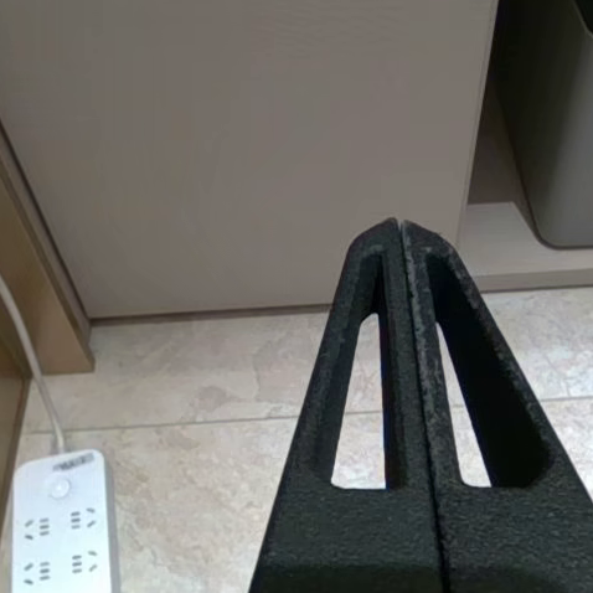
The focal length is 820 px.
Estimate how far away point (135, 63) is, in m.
0.647
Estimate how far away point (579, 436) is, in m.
0.851
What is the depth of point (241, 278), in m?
0.883
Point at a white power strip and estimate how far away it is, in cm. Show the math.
Pixel: (62, 531)
Endpoints: (12, 578), (117, 570)
Apparent size = sqrt((117 - 12)^2 + (578 - 570)^2) = 105 px
True size ≈ 9.7 cm
Distance from the camera = focal length * true size / apparent size = 820 * 9.7 / 105 = 75.8 cm
